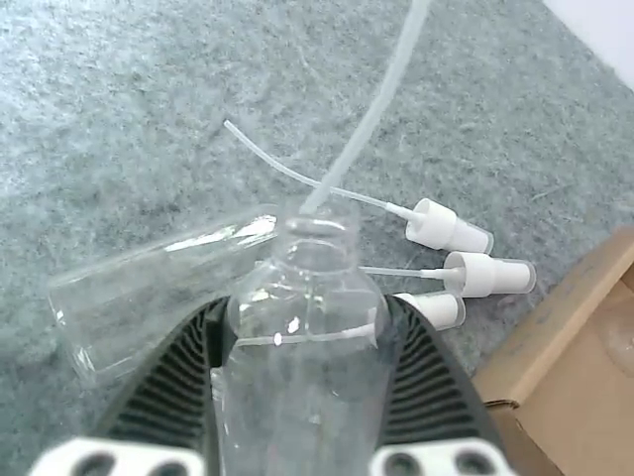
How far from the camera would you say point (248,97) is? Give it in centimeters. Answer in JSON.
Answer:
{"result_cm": 24.4}
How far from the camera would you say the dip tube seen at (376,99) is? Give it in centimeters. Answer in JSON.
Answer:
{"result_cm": 27.1}
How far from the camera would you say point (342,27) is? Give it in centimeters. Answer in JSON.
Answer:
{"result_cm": 29.5}
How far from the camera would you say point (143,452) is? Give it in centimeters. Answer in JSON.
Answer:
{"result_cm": 7.3}
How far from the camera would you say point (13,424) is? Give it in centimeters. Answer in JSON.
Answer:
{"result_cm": 15.0}
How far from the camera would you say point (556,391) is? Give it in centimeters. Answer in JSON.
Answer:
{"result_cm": 21.2}
